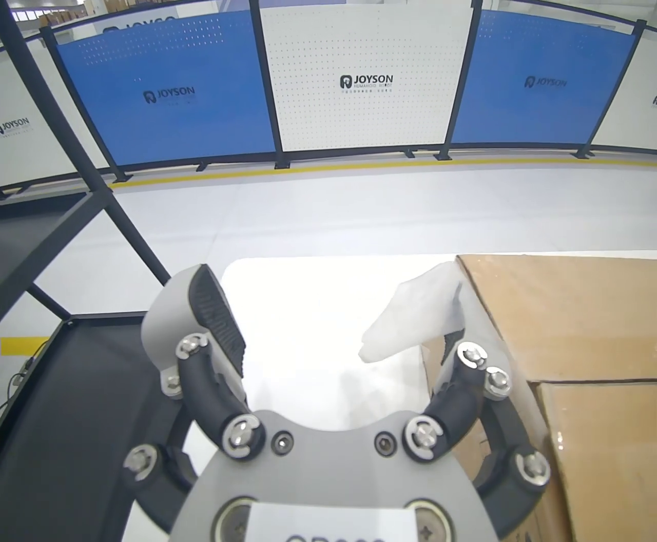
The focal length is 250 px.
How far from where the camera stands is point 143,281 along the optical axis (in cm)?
128.9

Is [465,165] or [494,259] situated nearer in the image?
[494,259]

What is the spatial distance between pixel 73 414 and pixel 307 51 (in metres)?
2.24

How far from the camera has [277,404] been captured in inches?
11.34

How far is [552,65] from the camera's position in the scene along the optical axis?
5.720 feet

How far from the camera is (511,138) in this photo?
2193 millimetres

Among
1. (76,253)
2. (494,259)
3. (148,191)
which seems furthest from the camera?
(148,191)

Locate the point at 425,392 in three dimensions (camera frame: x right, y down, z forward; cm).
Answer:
(10.8, 14.4, 28.8)

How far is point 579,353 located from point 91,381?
83.0 cm

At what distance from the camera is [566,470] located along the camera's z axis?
0.10 m

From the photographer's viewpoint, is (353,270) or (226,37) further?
(226,37)

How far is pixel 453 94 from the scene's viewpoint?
1911mm

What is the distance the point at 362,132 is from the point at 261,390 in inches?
89.81

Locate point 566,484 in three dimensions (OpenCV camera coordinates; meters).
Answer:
(0.107, 0.098, 0.098)

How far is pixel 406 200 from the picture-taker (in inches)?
70.03

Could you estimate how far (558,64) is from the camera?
1735 millimetres

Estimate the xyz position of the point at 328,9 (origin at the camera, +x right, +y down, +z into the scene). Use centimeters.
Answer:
(-4.8, -172.3, 149.9)

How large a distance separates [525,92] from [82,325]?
10.127ft

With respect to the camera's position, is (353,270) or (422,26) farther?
(422,26)

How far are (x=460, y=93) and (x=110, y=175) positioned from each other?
3.17m

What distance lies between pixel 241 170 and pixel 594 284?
8.129 ft

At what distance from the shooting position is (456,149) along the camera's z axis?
2281mm

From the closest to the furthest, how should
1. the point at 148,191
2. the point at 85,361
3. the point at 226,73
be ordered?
the point at 85,361, the point at 226,73, the point at 148,191
